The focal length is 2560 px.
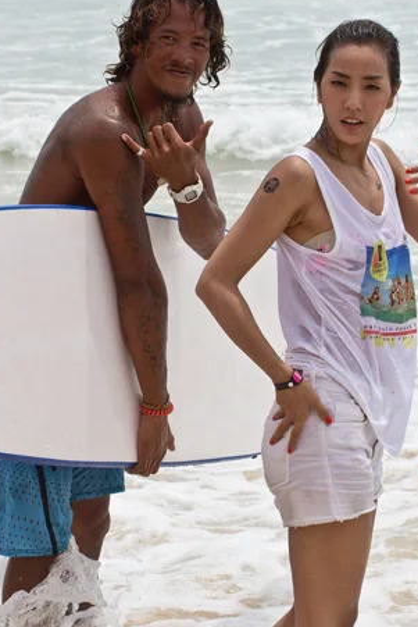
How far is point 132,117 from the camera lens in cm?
573

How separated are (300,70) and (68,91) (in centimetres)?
279

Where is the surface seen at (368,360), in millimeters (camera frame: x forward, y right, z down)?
(5096, 318, 94)

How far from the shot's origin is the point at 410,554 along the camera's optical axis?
25.9ft

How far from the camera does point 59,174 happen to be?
5822 mm

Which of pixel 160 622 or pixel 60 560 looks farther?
pixel 160 622

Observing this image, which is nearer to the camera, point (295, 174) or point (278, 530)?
point (295, 174)

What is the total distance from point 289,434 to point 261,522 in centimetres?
345

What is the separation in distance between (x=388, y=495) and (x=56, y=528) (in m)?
3.03

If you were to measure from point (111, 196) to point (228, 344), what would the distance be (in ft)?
3.55

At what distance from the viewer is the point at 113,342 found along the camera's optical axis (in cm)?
592

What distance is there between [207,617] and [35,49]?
71.6 ft

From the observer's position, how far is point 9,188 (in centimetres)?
1882

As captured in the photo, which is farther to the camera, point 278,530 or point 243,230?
point 278,530

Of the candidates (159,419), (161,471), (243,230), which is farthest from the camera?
(161,471)

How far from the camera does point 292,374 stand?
499cm

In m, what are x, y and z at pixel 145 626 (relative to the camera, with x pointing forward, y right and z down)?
(7.10, -0.18, 0.87)

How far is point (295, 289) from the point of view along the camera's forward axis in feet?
16.9

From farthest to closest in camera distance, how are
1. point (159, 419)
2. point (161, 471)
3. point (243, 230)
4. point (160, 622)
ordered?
point (161, 471) → point (160, 622) → point (159, 419) → point (243, 230)

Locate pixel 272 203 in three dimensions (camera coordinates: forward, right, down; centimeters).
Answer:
(495, 12, -21)

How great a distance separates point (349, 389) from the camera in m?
5.02

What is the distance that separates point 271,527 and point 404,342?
327 centimetres

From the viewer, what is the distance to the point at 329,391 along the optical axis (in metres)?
5.02
